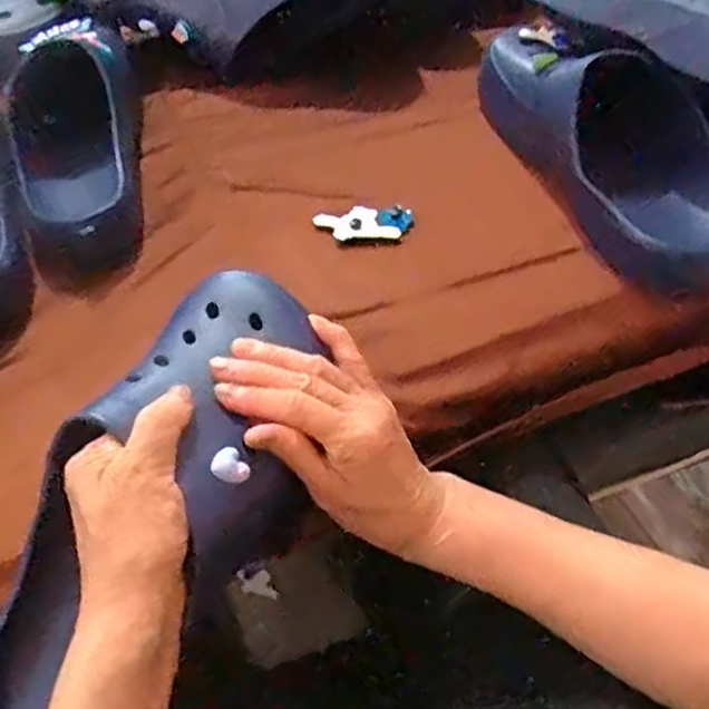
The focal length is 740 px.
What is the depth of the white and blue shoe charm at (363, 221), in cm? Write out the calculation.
Opposite edges: (313, 225), (413, 221)
Actual size ≈ 7.5 cm
Size in pixels = sqrt((413 - 313)^2 + (225 - 221)^2) = 100 px
Depth = focal length * actual size / size in pixels = 740 * 7.5 / 100 = 55.5 cm
